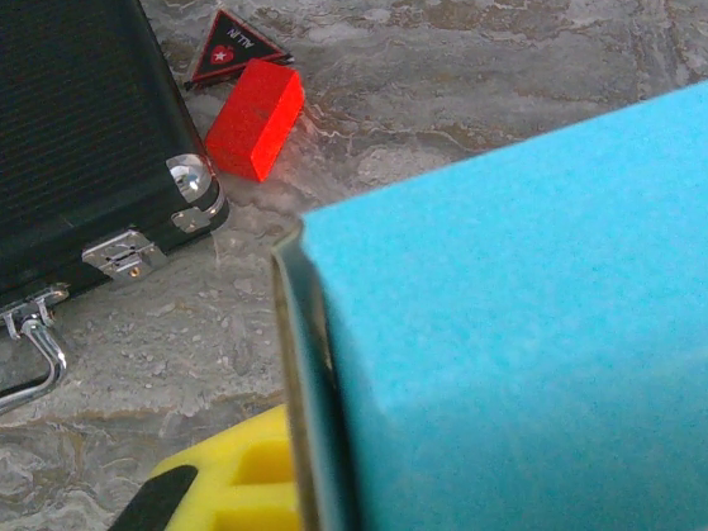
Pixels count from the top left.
[request] Before the grasp: does the red block fit within a 20 millimeters grip aperture? Write 1 for yes and 0 for no.
[reply] 0
[request] which of the black case and the red block does the camera see from farther away
[reply] red block
[request] I'd like the real length of the red block, please. (Unit: millimeters) Just the number.
[reply] 66
[request] Looking at this photo, what's the depth of the black triangular badge? (Unit: millimeters) Just the number.
[reply] 313
